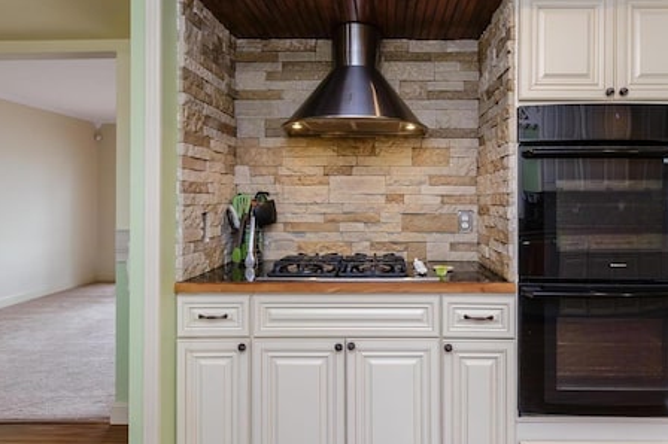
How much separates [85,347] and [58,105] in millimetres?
3984

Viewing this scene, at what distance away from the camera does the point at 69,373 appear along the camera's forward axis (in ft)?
13.7

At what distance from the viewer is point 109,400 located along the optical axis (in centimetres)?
364

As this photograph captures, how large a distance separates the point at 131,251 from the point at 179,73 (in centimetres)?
75

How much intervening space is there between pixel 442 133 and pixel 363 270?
0.97 metres

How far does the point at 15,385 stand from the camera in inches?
156

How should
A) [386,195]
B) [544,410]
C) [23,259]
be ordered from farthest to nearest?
[23,259] > [386,195] > [544,410]

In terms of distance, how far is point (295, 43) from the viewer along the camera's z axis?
2.86 m

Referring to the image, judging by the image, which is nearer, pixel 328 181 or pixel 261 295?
pixel 261 295

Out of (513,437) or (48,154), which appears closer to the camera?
(513,437)

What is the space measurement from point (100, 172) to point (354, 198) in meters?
7.29

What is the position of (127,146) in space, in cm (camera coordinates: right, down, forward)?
(-124, -46, 324)

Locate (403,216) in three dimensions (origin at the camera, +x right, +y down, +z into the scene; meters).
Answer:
(0.39, -0.03, 2.87)

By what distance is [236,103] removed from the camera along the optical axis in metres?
2.90

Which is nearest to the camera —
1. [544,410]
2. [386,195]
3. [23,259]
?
[544,410]

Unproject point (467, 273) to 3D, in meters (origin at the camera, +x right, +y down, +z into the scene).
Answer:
(0.64, 0.24, 2.47)

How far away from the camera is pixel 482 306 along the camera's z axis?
7.01ft

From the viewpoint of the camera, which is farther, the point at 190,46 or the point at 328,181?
the point at 328,181

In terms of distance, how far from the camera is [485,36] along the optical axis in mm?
2603

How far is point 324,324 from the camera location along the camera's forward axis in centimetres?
221

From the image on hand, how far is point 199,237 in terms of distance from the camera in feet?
8.03

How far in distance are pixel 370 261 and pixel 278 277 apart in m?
0.45

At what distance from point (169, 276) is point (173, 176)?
0.41m
